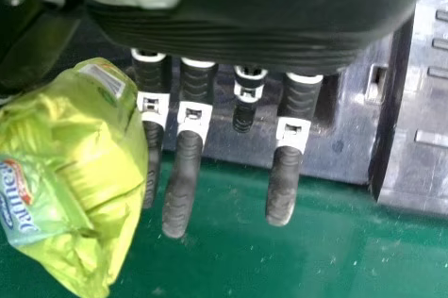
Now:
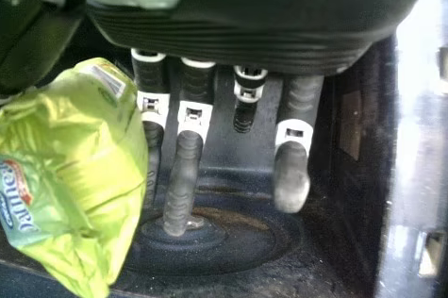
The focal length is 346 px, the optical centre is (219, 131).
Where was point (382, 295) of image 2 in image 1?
[340, 112]
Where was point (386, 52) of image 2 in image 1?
out of view
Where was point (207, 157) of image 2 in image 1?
hidden
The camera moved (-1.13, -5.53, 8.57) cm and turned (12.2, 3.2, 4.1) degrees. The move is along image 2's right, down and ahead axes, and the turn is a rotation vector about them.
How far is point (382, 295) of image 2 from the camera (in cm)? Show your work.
Same point in image 1: (340, 112)
Lens distortion: too large to triangulate
Depth by eye: about 15.9 cm
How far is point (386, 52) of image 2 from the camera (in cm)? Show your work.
Same point in image 1: out of view, so can't triangulate
Depth by eye: about 17.5 cm
